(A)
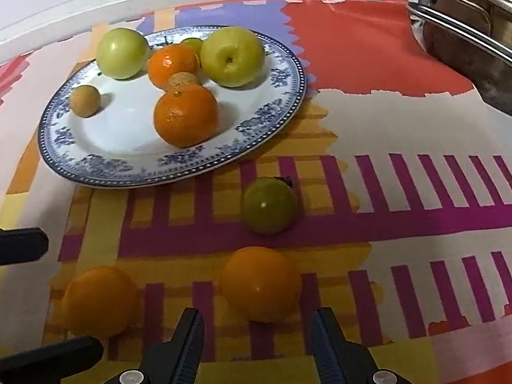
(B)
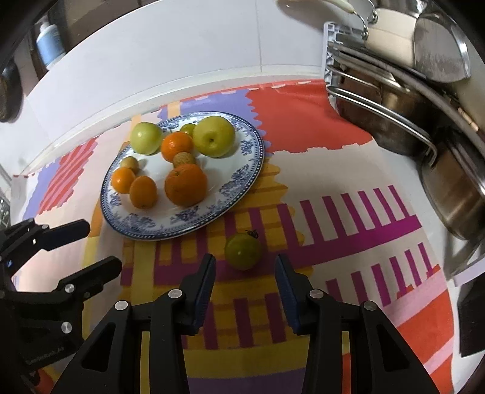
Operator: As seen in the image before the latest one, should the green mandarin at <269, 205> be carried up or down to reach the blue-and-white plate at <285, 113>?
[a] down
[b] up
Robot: [b]
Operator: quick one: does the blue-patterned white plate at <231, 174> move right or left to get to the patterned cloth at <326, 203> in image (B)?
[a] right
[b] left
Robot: [a]
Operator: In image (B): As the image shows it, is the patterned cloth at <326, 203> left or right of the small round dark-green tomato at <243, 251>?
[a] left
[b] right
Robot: [b]
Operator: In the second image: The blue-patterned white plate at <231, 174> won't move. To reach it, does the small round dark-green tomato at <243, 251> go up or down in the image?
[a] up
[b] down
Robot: [a]
